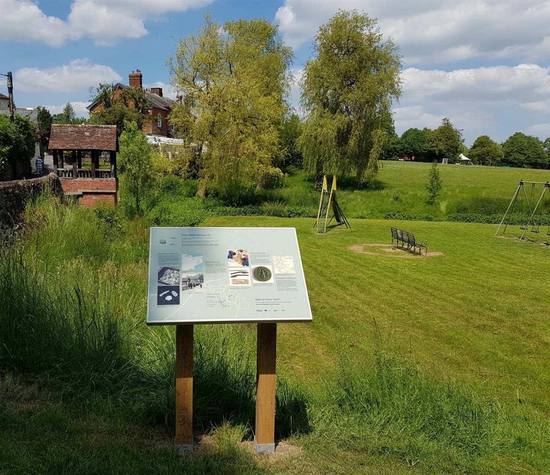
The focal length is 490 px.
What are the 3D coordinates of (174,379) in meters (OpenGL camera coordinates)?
(-0.98, -1.40, -4.82)

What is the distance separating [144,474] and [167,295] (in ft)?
4.09

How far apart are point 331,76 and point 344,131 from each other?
4.18m

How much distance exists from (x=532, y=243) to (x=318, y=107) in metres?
19.5

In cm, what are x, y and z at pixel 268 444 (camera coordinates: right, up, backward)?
(-5, -166, -394)

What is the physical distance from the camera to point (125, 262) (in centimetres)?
1087

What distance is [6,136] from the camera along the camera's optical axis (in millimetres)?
27594

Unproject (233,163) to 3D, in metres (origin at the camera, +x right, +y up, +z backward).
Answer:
(-2.65, 4.73, -31.36)

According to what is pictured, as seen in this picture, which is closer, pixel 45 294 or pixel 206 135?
pixel 45 294

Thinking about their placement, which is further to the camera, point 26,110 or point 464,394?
point 26,110

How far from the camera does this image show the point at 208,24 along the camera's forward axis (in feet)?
108

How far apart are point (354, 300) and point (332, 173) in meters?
26.6

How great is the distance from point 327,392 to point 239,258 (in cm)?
205

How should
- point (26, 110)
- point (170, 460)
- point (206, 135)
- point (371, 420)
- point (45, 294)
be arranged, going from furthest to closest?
point (26, 110)
point (206, 135)
point (45, 294)
point (371, 420)
point (170, 460)

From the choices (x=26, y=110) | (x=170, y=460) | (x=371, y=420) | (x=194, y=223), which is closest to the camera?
(x=170, y=460)

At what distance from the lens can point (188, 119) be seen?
105ft

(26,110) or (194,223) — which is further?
(26,110)

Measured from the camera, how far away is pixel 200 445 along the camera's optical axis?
3980 millimetres

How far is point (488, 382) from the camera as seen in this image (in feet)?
23.9

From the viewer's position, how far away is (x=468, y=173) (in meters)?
58.1

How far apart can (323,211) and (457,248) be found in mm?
12353

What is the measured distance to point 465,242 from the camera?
21.6m

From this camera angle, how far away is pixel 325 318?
421 inches
